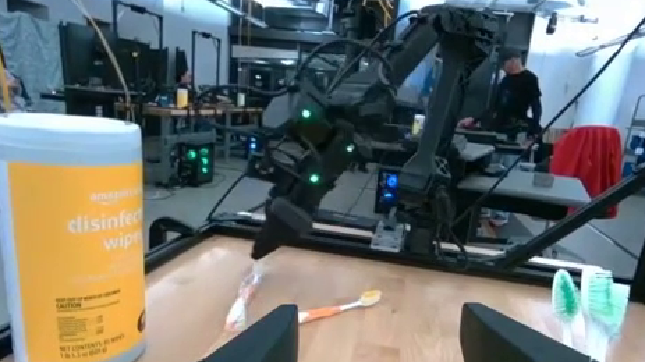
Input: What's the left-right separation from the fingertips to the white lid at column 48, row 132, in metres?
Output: 0.213 to the left
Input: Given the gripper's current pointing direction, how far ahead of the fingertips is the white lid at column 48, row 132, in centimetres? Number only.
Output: 22.4
